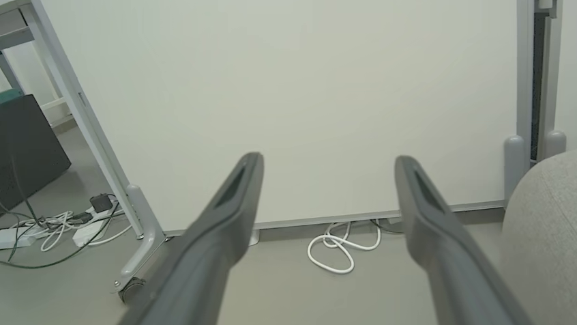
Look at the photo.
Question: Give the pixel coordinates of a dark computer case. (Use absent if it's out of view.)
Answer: (x=7, y=150)

